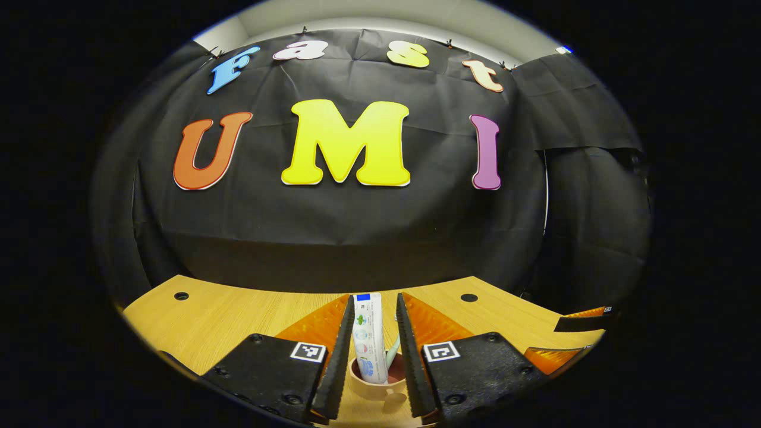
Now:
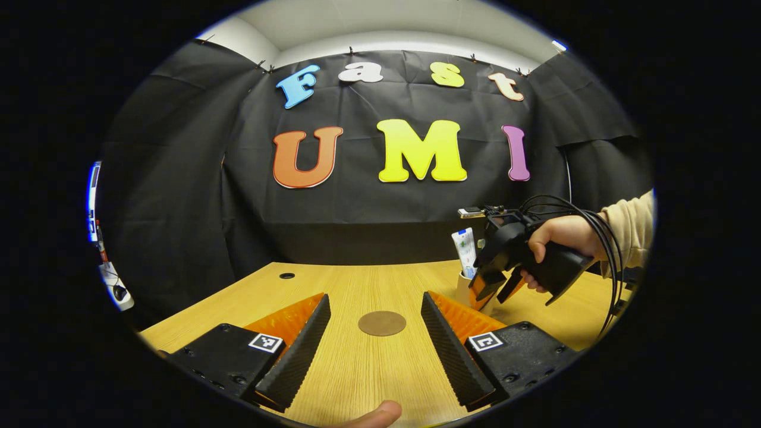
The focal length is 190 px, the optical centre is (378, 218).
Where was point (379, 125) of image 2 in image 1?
[295, 106]
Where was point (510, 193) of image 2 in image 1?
[471, 208]
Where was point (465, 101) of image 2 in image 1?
[425, 84]
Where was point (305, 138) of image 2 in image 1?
[210, 127]
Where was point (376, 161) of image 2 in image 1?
[282, 155]
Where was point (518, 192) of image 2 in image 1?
[480, 207]
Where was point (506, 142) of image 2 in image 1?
[474, 137]
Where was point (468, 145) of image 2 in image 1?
[418, 137]
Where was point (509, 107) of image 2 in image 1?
[483, 96]
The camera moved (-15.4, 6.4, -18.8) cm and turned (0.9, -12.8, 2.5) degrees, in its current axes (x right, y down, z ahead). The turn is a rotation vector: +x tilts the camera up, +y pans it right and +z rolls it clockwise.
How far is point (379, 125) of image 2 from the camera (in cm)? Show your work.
Match in image 1: (295, 106)
Lens distortion: too large to triangulate
Depth by eye ≈ 65.4 cm
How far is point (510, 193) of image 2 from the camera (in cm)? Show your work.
Match in image 1: (471, 208)
Lens distortion: too large to triangulate
Depth by eye ≈ 65.8 cm
